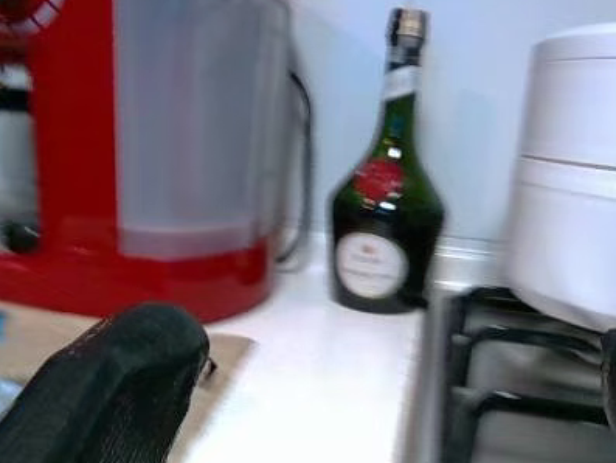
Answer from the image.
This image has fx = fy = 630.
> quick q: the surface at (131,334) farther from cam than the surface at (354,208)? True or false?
false
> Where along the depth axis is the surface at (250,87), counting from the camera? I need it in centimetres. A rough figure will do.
approx. 46 centimeters
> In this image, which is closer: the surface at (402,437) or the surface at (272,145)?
the surface at (402,437)
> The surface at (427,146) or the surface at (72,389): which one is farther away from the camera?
the surface at (427,146)
